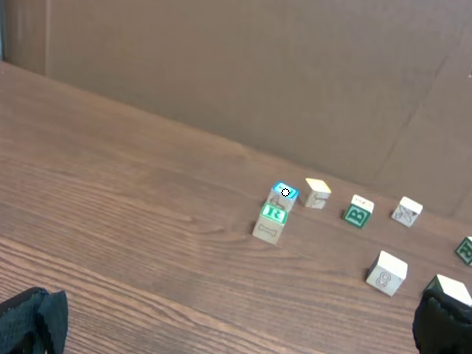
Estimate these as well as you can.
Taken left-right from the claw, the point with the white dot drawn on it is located 7.7 cm right.
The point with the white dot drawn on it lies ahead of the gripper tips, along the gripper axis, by 33.4 cm.
